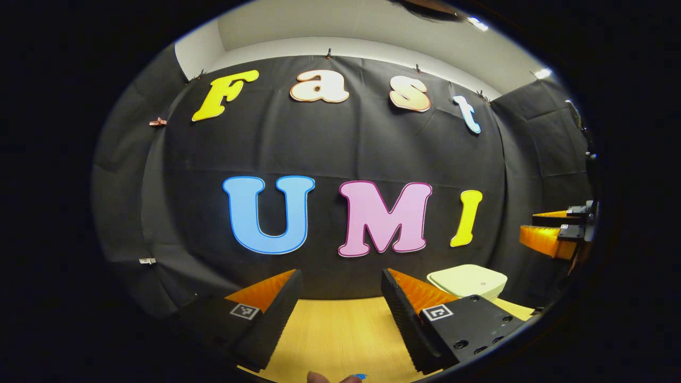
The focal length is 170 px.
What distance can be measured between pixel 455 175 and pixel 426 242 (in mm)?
347

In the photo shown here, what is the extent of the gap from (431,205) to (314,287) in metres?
0.595

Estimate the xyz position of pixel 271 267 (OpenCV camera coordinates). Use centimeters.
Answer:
(-26.7, 30.9, 55.8)

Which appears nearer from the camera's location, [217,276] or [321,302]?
[217,276]

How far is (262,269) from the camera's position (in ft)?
1.818

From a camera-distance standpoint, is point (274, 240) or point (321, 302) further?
point (321, 302)

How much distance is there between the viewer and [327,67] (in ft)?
1.845

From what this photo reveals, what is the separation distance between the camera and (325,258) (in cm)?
57.3

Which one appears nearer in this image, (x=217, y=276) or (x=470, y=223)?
(x=217, y=276)

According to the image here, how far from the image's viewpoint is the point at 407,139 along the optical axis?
595 millimetres

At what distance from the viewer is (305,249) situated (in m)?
0.563

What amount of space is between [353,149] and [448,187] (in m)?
0.431

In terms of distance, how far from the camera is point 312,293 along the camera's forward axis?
0.593 m

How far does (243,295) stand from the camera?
7.8 centimetres

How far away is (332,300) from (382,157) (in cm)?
71.6

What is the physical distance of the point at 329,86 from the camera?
1.830ft

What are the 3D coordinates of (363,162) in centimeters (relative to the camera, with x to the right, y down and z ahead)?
(7.6, -13.2, 57.8)

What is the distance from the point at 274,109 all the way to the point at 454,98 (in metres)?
0.892

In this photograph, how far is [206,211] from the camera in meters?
0.493

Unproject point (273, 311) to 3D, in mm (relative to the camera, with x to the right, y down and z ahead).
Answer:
(-37, 72, 66)

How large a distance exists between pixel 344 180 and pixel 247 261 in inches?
20.04
